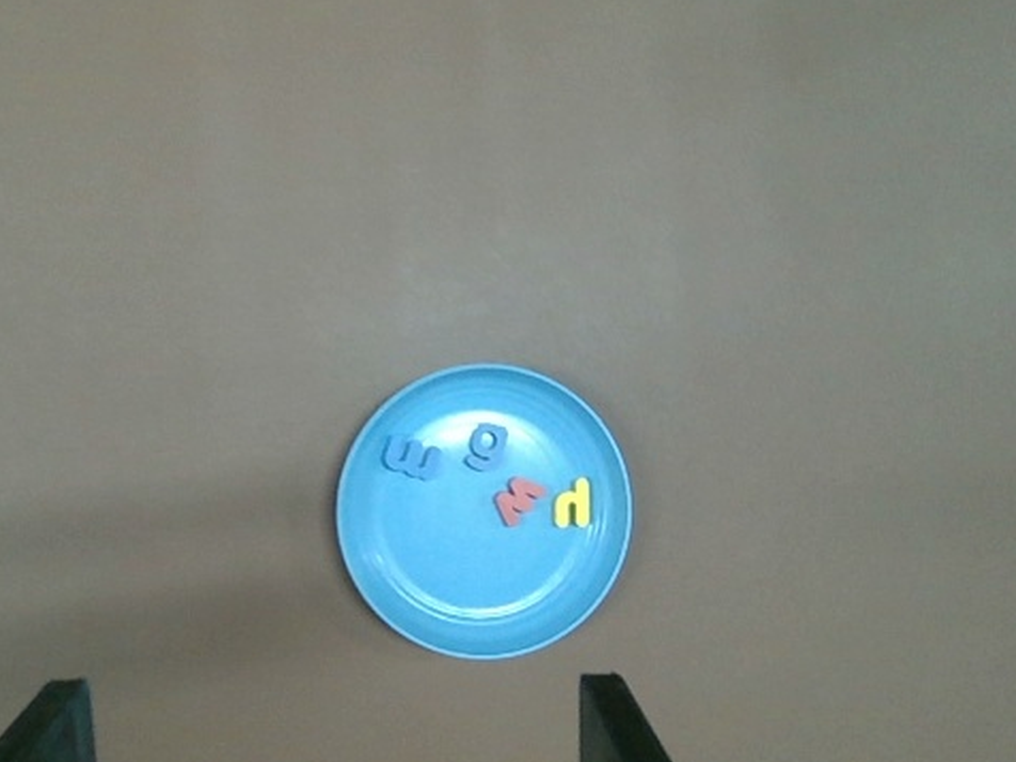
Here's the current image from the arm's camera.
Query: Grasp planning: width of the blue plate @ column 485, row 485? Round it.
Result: 20 cm
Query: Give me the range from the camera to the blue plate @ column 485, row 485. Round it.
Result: 57 cm
